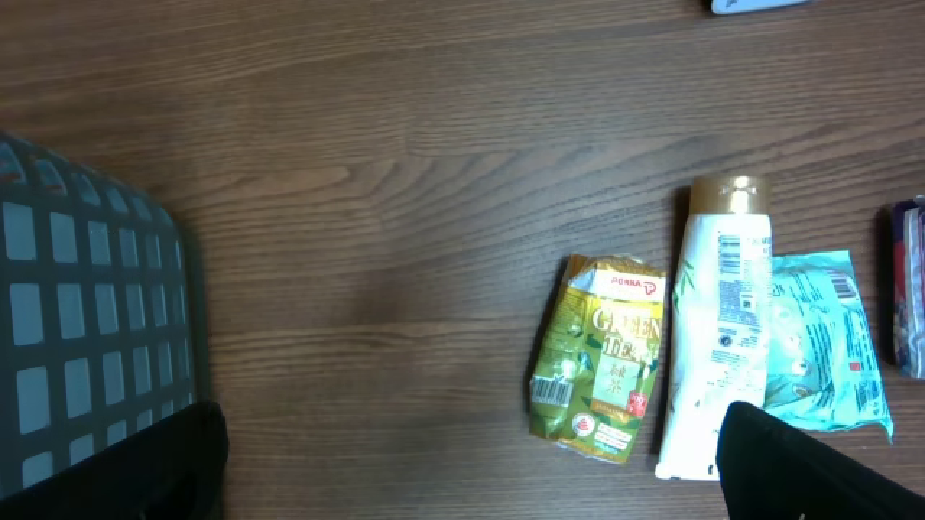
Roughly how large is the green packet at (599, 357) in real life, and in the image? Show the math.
True size ~ 12.8 cm
Edges: (571, 448), (630, 259)
Apparent size = sqrt((630 - 571)**2 + (448 - 259)**2) = 198 px
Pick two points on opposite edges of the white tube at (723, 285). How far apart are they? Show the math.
True size ~ 20.4 cm
Edges: (705, 478), (734, 176)
Apparent size = sqrt((734 - 705)**2 + (478 - 176)**2) = 303 px
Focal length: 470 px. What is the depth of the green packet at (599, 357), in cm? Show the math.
Distance = focal length * true size / apparent size = 470 * 12.8 / 198 = 30.4 cm
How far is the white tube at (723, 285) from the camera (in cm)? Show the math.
Distance = focal length * true size / apparent size = 470 * 20.4 / 303 = 31.6 cm
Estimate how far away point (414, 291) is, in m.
0.36
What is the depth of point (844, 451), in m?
0.33
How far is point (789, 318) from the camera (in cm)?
31.2
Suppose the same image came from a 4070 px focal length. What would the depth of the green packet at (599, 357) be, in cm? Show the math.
Distance = focal length * true size / apparent size = 4070 * 12.8 / 198 = 263.1 cm
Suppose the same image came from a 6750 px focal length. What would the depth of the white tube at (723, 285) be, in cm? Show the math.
Distance = focal length * true size / apparent size = 6750 * 20.4 / 303 = 454.5 cm
